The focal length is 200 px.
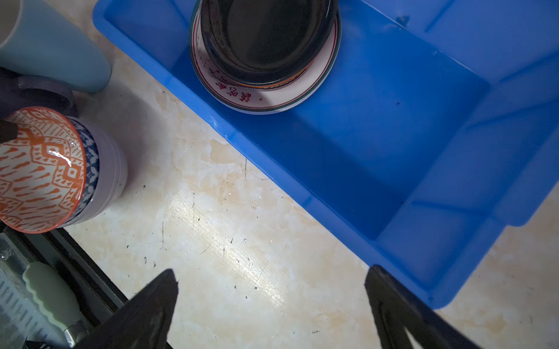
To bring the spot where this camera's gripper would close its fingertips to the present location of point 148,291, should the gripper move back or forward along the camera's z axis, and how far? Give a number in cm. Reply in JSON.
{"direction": "back", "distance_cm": 1.7}

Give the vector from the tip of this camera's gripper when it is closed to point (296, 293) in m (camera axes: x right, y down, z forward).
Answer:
(0.030, 0.090, 0.135)

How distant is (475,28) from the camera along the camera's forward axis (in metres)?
0.19

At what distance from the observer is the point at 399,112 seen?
0.750ft

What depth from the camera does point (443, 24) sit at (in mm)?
206

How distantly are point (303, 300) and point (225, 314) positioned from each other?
9.6cm

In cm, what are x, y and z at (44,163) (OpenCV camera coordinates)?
(-26.8, -0.3, 23.1)

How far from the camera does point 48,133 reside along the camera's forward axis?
222 millimetres

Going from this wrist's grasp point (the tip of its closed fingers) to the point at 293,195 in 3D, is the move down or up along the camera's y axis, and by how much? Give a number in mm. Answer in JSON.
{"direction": "up", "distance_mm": 30}

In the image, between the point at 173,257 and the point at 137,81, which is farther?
the point at 137,81

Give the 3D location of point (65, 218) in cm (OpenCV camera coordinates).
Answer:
(-19.9, 4.8, 18.9)

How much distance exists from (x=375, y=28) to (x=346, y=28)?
0.03m

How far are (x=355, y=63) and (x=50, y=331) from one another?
19.09 inches

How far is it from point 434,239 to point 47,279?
0.43 metres

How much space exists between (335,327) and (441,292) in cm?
13.8

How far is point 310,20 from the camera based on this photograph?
20.4 cm

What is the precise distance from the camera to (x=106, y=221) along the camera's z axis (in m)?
0.27

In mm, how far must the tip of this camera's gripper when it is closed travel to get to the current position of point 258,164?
75

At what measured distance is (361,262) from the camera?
0.732ft

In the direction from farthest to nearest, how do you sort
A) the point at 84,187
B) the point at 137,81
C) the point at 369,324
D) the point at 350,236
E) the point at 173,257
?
the point at 137,81, the point at 173,257, the point at 369,324, the point at 84,187, the point at 350,236

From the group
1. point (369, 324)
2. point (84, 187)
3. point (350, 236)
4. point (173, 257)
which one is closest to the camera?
point (350, 236)

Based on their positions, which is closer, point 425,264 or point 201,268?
point 425,264

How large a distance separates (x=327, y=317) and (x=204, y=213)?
7.30 inches

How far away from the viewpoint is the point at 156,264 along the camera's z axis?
0.25 m

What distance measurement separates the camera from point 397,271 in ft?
0.43

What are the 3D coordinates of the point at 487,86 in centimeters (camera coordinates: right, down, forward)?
(24.2, -8.3, 21.9)
